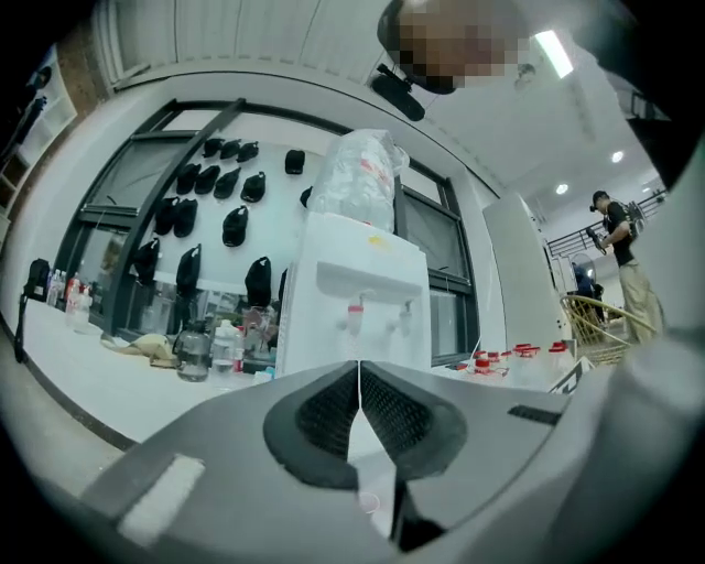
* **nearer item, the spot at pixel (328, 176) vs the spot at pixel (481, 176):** The spot at pixel (328, 176).
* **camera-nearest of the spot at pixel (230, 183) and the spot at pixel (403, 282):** The spot at pixel (403, 282).
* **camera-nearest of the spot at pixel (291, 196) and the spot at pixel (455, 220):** The spot at pixel (291, 196).
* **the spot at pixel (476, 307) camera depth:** 1.36 m.
